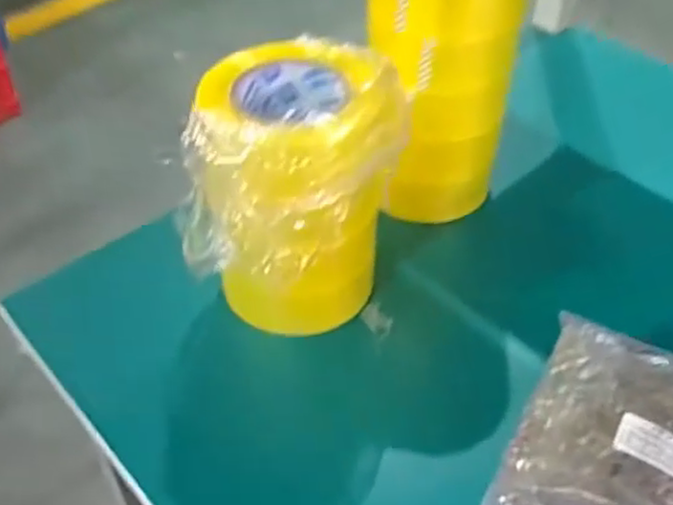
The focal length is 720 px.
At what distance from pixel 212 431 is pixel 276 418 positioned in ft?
0.166

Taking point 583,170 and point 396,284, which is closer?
point 396,284

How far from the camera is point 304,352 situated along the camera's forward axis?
597 mm

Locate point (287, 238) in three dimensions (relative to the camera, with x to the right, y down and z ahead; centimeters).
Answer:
(-3.4, -1.0, 49.9)

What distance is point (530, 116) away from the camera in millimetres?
848

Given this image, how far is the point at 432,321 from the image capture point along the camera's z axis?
616mm

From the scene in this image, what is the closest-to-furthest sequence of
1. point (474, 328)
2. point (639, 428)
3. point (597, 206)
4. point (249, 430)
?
point (639, 428)
point (249, 430)
point (474, 328)
point (597, 206)

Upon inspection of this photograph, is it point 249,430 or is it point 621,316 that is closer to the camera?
point 249,430

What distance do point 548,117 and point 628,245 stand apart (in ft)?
0.756

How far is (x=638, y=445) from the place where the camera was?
0.474 m

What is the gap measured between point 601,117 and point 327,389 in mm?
526

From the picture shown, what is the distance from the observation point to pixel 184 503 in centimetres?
49.3

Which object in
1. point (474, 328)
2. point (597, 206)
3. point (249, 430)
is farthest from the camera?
point (597, 206)

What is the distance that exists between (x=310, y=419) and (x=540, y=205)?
333 mm

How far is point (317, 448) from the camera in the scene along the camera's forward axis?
0.542 meters

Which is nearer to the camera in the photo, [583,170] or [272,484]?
[272,484]

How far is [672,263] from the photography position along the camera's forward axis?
643 mm

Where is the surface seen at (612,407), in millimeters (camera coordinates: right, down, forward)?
(194, 109, 507)

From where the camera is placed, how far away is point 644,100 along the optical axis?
0.905 meters

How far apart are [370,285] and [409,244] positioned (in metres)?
0.073

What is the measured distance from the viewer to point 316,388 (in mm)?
576

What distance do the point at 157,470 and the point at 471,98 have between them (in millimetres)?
400

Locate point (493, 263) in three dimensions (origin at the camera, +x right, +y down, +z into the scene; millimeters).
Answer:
(147, 10, 676)
